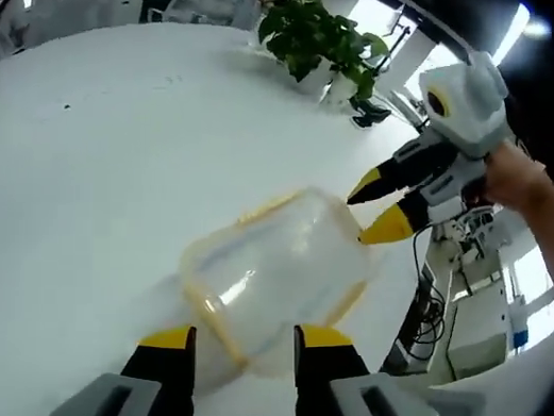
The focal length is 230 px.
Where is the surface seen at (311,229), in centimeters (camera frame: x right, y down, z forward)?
(4.4, 2.7, 28.6)

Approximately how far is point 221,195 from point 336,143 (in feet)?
0.972

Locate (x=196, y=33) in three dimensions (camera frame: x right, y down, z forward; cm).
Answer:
(-27.2, -64.3, 59.6)

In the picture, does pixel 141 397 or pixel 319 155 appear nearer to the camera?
pixel 141 397

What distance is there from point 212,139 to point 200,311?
23.0 centimetres

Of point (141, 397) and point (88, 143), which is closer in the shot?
point (141, 397)

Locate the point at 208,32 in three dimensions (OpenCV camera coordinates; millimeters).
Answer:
(-242, -689, 647)

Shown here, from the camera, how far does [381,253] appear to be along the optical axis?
0.324 m

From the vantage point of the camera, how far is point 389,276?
1.003 ft

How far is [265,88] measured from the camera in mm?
467

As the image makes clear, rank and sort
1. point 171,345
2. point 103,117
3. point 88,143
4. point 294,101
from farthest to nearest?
point 294,101, point 103,117, point 88,143, point 171,345

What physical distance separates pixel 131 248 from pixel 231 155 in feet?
0.589

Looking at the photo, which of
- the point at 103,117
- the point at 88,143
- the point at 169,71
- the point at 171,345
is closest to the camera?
the point at 171,345

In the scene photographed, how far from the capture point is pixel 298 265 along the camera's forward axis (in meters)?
0.249

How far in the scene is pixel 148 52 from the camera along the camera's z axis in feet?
1.330

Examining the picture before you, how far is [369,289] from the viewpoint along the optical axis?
0.899ft

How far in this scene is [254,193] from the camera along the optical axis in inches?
11.05

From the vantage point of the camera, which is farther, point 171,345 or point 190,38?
point 190,38

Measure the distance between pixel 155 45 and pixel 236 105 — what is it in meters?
0.390

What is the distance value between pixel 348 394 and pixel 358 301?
9.14 inches

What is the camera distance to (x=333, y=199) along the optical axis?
0.338m

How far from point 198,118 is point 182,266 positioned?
23.5 cm

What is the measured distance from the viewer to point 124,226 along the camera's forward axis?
188 millimetres
